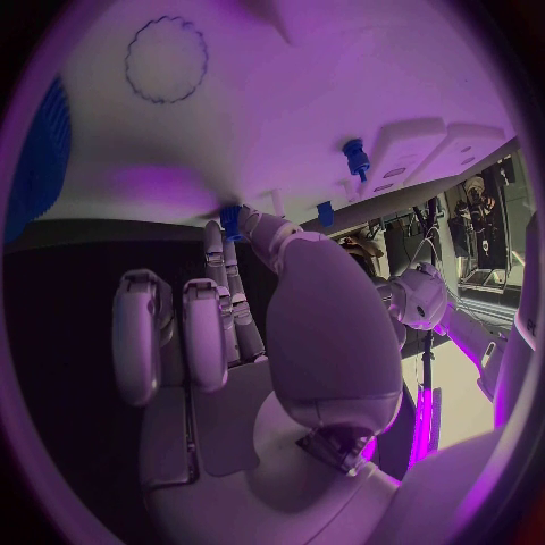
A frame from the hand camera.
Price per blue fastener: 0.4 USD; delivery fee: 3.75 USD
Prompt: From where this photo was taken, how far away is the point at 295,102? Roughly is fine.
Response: 5 cm

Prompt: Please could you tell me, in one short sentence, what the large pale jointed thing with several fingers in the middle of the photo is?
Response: It is a robotic hand.

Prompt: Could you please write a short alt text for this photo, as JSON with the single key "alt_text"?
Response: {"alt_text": "Fisheye view of a robotic hand reaching toward a pale surface with blue parts, under a purple tint"}

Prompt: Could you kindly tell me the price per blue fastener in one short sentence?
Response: The price per blue fastener is 0.4 USD.

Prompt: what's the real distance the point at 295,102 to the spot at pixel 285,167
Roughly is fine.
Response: 5 cm

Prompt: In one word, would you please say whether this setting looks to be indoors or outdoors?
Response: Indoors

